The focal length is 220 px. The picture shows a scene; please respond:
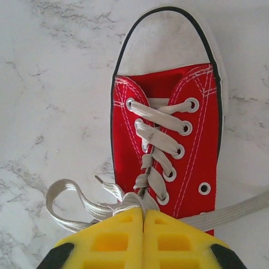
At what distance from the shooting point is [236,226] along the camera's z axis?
0.543ft

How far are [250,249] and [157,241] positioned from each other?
0.134 m

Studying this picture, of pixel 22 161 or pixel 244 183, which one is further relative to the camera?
pixel 22 161

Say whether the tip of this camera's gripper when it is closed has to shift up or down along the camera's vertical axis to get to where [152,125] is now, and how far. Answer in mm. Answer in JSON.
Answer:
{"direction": "up", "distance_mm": 43}

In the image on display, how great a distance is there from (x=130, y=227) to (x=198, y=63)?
0.108 meters

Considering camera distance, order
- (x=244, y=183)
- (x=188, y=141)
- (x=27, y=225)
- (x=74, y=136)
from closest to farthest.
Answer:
(x=188, y=141)
(x=244, y=183)
(x=74, y=136)
(x=27, y=225)

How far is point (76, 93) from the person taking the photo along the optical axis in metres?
0.223

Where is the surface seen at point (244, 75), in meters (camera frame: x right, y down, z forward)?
(0.085, -0.045, 0.166)

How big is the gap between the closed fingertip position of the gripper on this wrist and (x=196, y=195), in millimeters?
58

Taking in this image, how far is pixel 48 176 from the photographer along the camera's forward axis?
0.770ft

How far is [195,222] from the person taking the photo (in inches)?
5.42

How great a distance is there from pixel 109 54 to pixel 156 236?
18.1cm

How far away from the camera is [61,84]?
231 millimetres

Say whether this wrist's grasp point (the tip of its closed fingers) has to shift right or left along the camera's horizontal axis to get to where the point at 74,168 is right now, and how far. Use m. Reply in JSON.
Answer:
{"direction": "left", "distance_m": 0.063}

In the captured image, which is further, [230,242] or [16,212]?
[16,212]

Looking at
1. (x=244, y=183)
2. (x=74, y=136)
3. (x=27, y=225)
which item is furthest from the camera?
(x=27, y=225)

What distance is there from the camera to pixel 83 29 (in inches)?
8.73

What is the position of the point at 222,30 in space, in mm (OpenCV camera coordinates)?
(70, -83, 173)

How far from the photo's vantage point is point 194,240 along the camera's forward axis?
2.58 inches

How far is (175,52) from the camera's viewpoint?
142 millimetres

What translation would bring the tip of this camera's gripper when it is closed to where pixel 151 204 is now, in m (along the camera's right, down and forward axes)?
(0.006, 0.005, 0.040)

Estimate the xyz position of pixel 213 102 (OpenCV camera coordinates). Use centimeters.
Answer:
(5.1, -2.1, 14.1)

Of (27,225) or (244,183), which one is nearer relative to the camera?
(244,183)

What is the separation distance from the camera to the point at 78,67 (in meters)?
0.223

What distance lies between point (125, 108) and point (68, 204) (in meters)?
0.123

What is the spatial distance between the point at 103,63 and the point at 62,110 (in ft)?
0.208

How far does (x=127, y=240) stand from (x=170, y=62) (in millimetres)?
113
